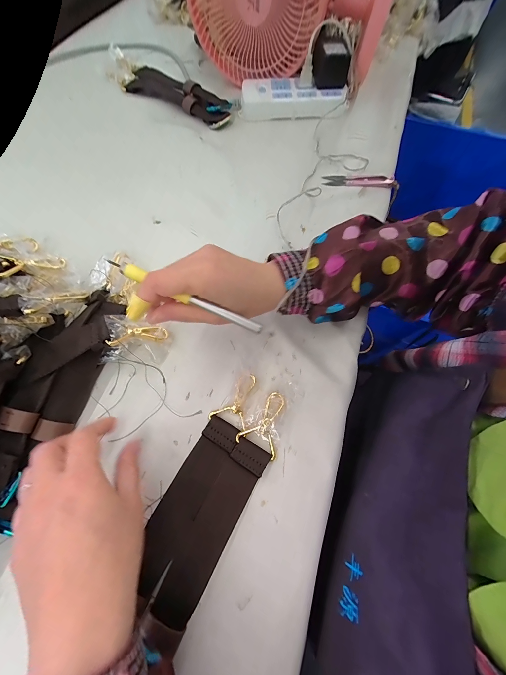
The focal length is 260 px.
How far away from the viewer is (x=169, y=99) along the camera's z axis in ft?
1.563

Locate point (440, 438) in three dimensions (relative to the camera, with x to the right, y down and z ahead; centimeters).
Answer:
(14.8, 8.0, 20.3)

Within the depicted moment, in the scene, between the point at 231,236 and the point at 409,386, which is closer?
the point at 409,386

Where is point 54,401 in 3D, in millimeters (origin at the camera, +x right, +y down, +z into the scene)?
(-195, 63, 252)

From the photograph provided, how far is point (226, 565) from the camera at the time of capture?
222 mm

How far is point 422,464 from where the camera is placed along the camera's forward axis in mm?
203

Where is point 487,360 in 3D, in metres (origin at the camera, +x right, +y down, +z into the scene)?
(0.206, 0.020, 0.225)

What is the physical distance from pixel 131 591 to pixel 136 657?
26 mm

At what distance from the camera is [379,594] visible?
0.597 feet

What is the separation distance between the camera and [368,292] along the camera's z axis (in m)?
0.262

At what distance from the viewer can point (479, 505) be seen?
16.5 cm

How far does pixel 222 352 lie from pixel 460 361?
24.0cm

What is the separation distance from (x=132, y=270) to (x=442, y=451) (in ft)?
0.920

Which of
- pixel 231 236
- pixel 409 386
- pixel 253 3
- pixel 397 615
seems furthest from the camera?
pixel 253 3

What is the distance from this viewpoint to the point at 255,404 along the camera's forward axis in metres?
0.271

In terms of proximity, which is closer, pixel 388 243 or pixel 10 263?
pixel 388 243

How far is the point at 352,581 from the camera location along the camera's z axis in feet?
0.653

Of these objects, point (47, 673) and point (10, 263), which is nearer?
point (47, 673)

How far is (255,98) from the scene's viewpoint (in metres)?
0.460

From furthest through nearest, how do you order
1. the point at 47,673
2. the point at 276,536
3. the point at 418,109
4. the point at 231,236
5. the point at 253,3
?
the point at 418,109
the point at 253,3
the point at 231,236
the point at 276,536
the point at 47,673

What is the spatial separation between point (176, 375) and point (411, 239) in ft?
0.905

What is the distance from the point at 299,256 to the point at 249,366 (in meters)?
0.128
